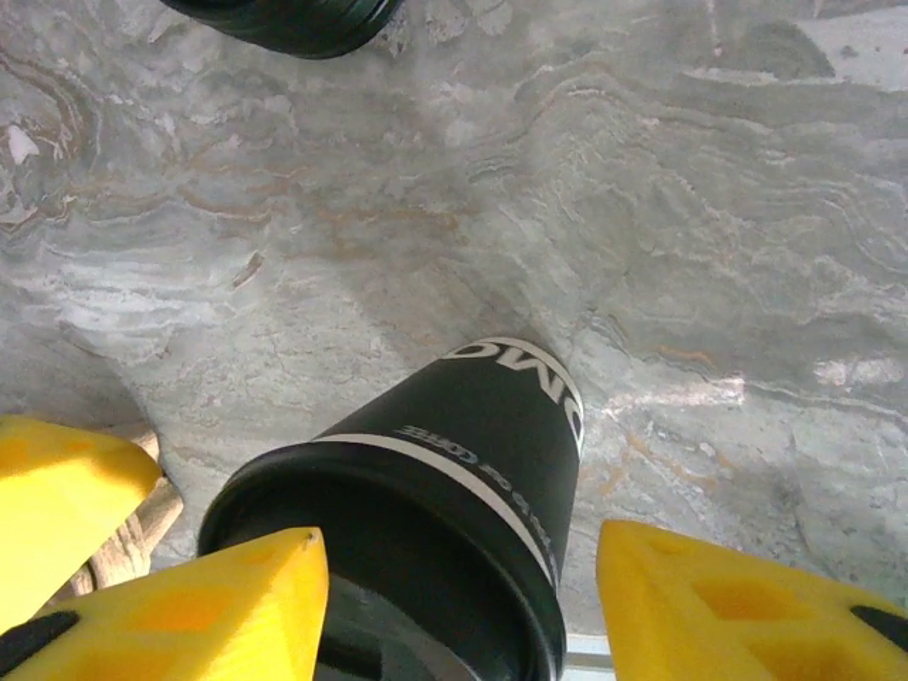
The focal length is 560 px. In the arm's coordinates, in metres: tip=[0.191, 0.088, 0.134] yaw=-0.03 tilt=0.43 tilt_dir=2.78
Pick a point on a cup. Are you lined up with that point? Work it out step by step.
Cup: at (468, 426)
Where the gripper would land: (488, 509)
Gap right in the image ≈ -0.015 m
Gap up in the image ≈ 0.002 m
Image right, in the arm's axes = (cos(yaw), sin(yaw)) = (cos(-0.03), sin(-0.03)) = (1.000, -0.030)
Image up, in the arm's axes = (-sin(yaw), cos(yaw)) = (0.030, 1.000)
Move = gap right * image right + gap up * image up = -0.015 * (1.000, -0.030) + 0.002 * (0.030, 1.000) = (-0.015, 0.002) m
Goal = tip + move = (0.191, 0.088) + (-0.015, 0.002) = (0.176, 0.090) m
Distance to move = sqrt((-0.015)^2 + 0.002^2) = 0.015 m
Lined up (within 0.02 m)? 0.015 < 0.02, so yes
